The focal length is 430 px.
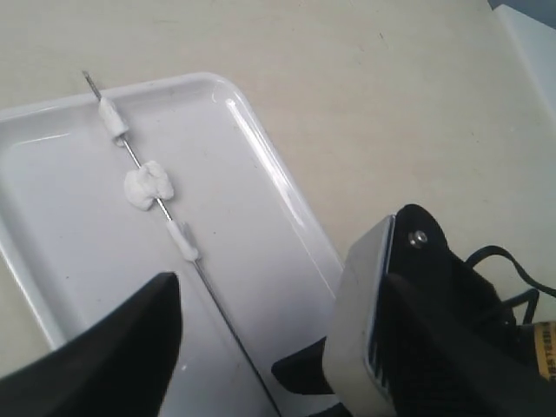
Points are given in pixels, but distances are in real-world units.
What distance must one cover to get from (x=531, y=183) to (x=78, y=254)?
63.6 centimetres

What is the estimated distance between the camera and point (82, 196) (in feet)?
0.794

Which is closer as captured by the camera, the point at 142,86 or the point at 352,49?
the point at 142,86

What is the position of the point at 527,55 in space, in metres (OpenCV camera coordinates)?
(0.487, -0.260, 0.841)

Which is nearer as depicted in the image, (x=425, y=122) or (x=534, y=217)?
(x=425, y=122)

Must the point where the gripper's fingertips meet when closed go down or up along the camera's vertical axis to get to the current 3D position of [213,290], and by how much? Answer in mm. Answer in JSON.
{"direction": "down", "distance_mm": 32}

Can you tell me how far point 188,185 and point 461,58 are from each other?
56.0 centimetres

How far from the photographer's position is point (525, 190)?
61.8 centimetres

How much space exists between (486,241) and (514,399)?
0.479 meters

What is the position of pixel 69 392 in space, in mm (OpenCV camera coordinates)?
(-31, 30, 64)

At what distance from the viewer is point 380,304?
11.6cm

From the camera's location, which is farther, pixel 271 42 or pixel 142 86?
pixel 271 42

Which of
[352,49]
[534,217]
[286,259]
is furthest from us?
[534,217]

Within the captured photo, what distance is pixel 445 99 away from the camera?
581 mm

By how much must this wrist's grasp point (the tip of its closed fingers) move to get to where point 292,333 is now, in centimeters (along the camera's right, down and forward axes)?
(0.8, 6.6, 17.0)

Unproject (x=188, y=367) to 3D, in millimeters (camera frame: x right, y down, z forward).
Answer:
(-50, 99, 239)

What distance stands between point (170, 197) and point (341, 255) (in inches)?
6.14

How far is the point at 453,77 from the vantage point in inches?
24.64

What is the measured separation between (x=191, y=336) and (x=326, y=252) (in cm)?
12.8

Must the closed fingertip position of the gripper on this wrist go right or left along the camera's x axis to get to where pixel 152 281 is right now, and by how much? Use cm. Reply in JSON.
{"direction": "left", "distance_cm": 3.3}

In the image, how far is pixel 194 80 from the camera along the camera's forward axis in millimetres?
317

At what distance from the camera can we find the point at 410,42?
23.14 inches

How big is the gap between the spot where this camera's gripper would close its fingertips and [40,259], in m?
0.155

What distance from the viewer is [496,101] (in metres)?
0.689

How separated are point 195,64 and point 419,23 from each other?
0.425 metres

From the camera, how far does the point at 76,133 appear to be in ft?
0.832

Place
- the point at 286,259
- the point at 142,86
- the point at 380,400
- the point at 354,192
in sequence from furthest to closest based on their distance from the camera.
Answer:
the point at 354,192
the point at 286,259
the point at 142,86
the point at 380,400
